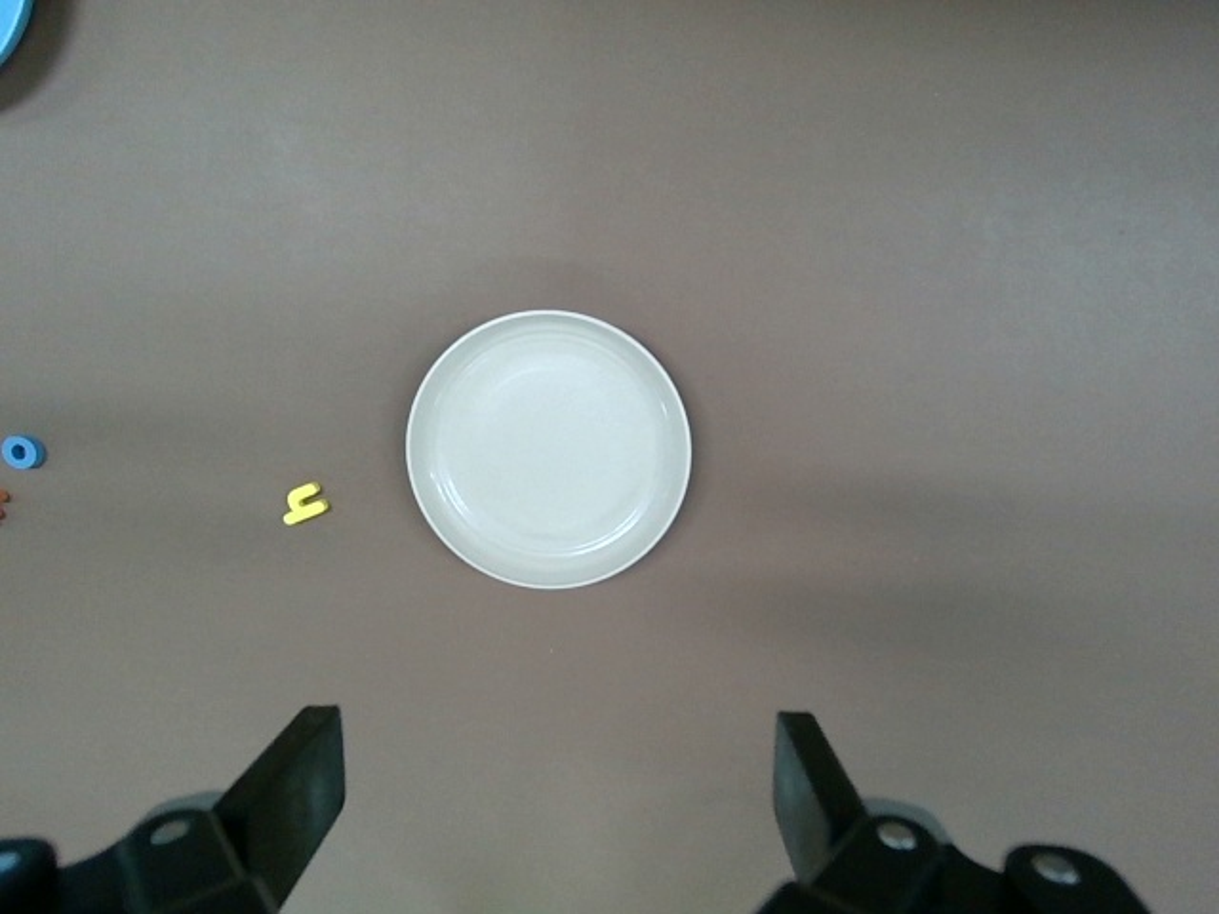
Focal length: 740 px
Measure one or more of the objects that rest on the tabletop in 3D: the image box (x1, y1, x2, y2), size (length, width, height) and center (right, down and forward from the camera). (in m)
white plate: [406, 310, 691, 588], [0.194, 0.194, 0.021], [-0.043, -0.003, 0.529] m

